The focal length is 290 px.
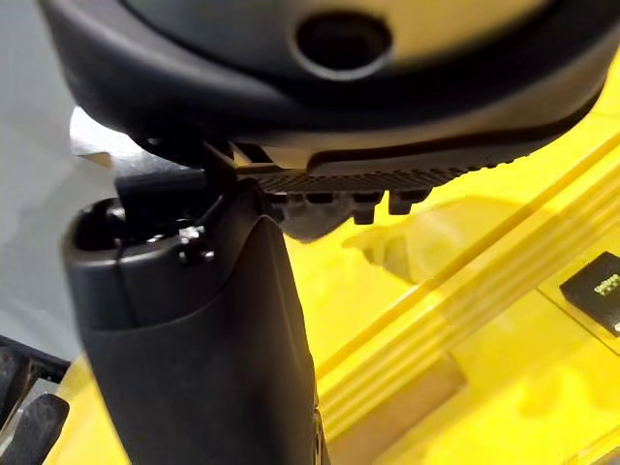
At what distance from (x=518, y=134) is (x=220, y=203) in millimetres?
62

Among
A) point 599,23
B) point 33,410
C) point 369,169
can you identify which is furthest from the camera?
point 33,410

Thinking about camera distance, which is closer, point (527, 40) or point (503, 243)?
point (527, 40)

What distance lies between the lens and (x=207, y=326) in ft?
0.173

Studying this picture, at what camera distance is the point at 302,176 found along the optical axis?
74mm

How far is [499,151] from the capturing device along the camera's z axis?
0.062 meters

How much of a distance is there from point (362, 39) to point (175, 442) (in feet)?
0.262

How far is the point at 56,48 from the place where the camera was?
50 mm

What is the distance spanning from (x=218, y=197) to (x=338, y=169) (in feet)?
0.091

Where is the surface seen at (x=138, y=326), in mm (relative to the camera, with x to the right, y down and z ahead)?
(-30, 15, 49)

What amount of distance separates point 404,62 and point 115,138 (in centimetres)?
5.9

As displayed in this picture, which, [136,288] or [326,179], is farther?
[326,179]

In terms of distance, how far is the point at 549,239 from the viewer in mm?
144

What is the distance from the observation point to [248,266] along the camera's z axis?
62 millimetres

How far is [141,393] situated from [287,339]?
1.29 inches

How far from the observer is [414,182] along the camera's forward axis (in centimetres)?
7.7

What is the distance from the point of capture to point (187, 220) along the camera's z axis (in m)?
0.063

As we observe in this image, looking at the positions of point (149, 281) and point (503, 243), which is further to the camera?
point (503, 243)

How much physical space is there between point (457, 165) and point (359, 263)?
0.138 metres

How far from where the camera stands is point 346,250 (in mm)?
217

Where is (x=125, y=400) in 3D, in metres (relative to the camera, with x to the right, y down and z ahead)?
(-0.035, 0.030, 0.054)

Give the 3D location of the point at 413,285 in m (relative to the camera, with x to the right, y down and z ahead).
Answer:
(0.054, 0.026, 0.163)

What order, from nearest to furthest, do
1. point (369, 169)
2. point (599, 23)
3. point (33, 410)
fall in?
point (599, 23)
point (369, 169)
point (33, 410)
